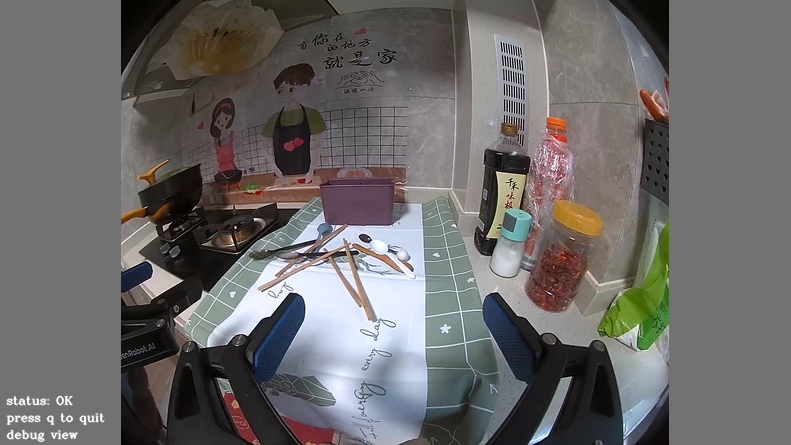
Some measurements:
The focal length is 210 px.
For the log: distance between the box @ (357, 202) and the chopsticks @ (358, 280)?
23.4cm.
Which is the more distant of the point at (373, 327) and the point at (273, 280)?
The point at (273, 280).
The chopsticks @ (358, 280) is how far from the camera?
33.1cm.
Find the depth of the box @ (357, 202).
50.7cm.
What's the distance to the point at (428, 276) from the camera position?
34.9cm.
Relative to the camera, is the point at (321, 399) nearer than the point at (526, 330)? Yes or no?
No.
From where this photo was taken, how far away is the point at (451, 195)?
59.9cm.
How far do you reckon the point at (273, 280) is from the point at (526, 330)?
36.8cm.
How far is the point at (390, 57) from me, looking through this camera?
47.2cm.
